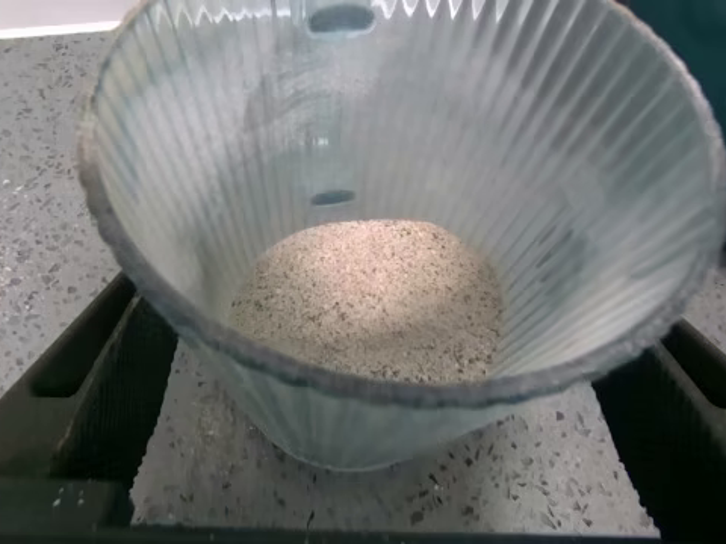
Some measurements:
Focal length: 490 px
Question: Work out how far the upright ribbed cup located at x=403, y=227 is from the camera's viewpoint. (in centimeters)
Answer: 18.1 centimeters

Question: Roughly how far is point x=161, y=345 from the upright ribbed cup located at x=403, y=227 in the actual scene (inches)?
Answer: 4.1 inches

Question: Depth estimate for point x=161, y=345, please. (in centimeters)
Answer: 9.9 centimeters

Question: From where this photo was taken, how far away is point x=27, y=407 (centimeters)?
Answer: 6.8 centimeters

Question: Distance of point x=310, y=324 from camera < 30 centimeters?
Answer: Yes

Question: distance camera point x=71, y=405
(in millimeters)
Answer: 69 millimeters

